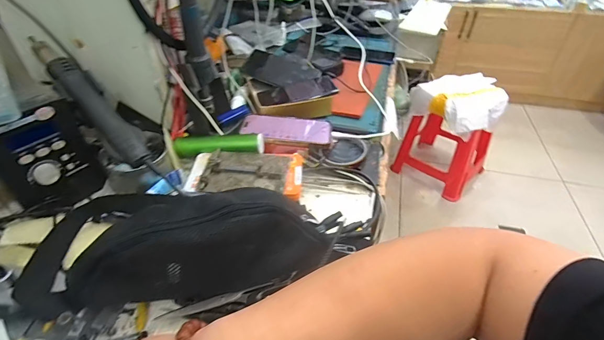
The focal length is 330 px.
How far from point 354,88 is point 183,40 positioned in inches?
15.23

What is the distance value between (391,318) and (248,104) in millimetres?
537

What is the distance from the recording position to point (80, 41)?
507 millimetres

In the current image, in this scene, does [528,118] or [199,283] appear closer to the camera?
[199,283]

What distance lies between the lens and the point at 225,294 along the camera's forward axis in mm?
374

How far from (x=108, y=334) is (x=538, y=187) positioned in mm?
1854

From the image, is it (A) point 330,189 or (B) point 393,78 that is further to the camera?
(B) point 393,78

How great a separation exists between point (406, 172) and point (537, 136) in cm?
119.4

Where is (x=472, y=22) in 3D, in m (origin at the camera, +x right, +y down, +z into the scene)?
(1.169, -1.008, 2.249)

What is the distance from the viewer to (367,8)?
1.186 m

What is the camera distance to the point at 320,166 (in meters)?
0.554

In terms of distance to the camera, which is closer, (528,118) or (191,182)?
(191,182)

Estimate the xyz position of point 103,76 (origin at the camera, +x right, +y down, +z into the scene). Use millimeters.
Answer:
(-323, -153, 535)

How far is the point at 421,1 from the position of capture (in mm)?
1504

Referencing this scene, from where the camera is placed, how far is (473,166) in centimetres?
182.3

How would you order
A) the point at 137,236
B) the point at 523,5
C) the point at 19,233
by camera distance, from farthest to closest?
the point at 523,5 → the point at 19,233 → the point at 137,236

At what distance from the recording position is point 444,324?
0.239m

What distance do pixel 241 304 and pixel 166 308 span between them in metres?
0.091

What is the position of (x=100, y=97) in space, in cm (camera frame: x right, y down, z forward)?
(-28.8, -10.4, 47.0)

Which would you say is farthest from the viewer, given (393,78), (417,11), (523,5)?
(523,5)

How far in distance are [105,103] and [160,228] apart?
0.839ft

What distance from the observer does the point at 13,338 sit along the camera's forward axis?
34.6cm

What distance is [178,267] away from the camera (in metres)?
0.347
